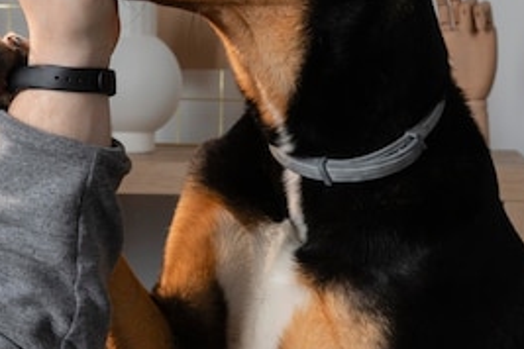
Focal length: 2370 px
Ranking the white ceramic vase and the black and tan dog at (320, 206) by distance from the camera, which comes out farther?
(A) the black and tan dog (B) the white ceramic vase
B
